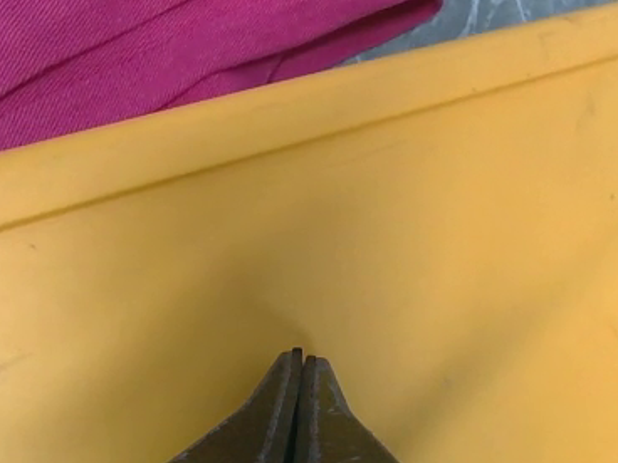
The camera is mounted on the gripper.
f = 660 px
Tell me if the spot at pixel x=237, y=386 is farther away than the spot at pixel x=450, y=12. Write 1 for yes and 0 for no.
0
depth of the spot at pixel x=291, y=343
0.152 meters
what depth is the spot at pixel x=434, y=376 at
0.160 meters
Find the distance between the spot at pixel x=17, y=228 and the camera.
0.139 meters
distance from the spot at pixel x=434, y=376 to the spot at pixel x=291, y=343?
0.037 meters
